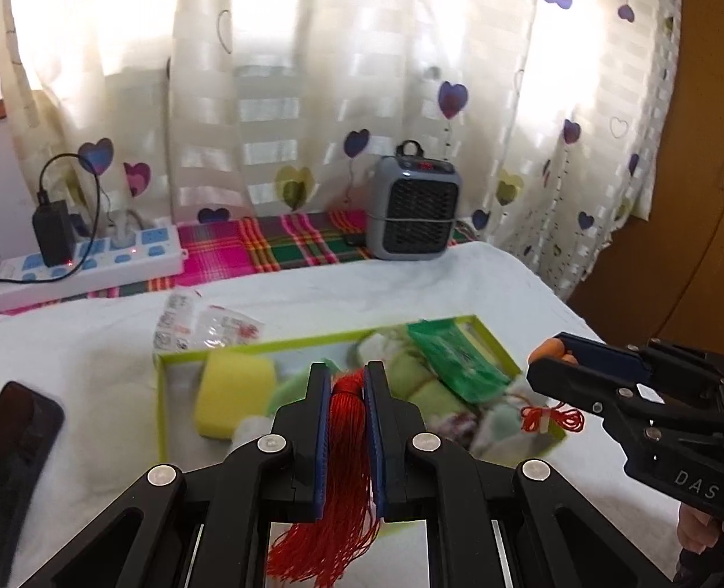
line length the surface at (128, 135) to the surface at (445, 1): 18.9 inches.
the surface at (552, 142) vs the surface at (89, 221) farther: The surface at (552, 142).
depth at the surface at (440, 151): 22.2 inches.
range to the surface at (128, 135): 13.0 inches.
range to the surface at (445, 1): 15.2 inches.
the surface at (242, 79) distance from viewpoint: 14.0 inches.
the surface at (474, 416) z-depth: 8.7 inches.
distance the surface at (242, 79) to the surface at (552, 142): 23.8 inches.
